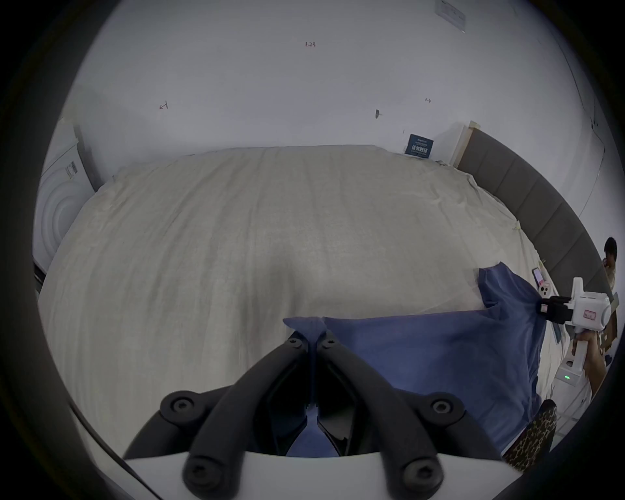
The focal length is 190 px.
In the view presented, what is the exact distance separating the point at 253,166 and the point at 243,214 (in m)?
0.26

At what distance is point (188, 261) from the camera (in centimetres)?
28.1

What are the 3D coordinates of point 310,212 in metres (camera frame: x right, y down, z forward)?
(-0.006, -0.083, 0.392)

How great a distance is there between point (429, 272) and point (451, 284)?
60mm

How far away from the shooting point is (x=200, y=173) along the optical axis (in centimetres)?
50.0

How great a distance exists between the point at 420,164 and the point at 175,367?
106.5 cm

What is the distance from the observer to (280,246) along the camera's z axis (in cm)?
32.3

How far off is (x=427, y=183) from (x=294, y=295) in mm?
639

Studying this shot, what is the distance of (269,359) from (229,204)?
39.3 centimetres

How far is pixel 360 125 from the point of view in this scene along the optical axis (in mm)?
724

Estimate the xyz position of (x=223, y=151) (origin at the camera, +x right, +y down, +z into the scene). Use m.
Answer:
(-0.373, -0.415, 0.642)

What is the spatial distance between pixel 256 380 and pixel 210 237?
324mm

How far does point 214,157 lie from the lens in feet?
1.96

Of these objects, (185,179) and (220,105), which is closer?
(185,179)

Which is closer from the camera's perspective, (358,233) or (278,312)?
(278,312)

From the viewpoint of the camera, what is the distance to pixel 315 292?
0.898 ft

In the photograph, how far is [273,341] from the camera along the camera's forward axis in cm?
22.1

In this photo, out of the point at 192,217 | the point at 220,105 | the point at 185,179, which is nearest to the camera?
the point at 192,217

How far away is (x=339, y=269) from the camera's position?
305 mm

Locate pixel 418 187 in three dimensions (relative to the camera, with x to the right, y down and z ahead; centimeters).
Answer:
(35.8, -21.3, 53.9)

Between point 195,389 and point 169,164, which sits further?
point 169,164

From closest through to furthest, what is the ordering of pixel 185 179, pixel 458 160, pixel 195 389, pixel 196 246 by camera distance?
pixel 195 389, pixel 196 246, pixel 185 179, pixel 458 160

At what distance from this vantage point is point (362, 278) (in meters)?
0.30
